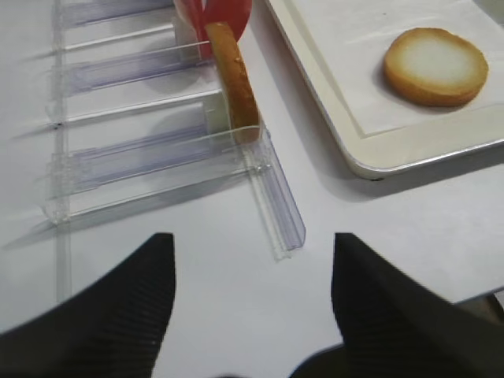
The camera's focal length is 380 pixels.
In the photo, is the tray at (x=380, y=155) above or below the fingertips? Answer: above
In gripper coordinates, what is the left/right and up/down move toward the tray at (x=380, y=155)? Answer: 4.4 inches to the right, 1.5 inches down
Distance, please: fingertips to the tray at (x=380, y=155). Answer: 9.6 inches
